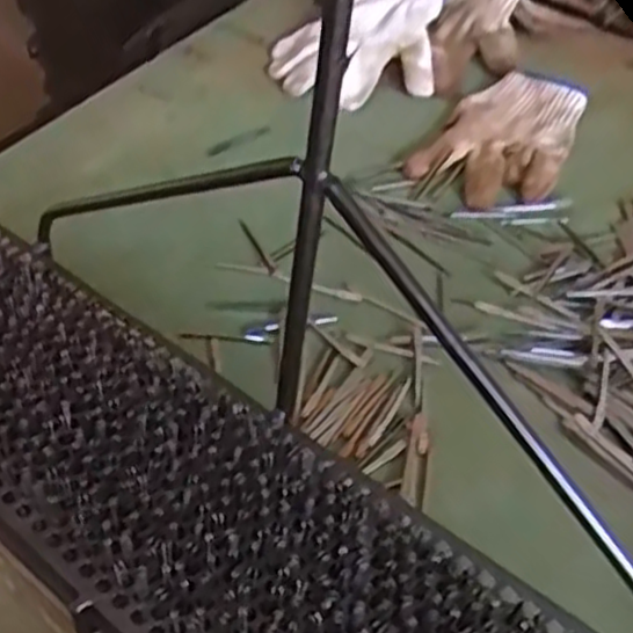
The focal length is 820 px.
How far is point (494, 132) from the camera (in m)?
0.683
